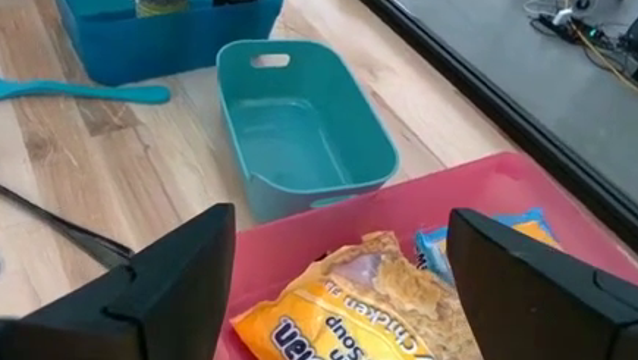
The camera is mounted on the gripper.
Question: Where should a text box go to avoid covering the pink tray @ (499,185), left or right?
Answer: left

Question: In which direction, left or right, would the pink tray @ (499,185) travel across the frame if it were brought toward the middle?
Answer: left

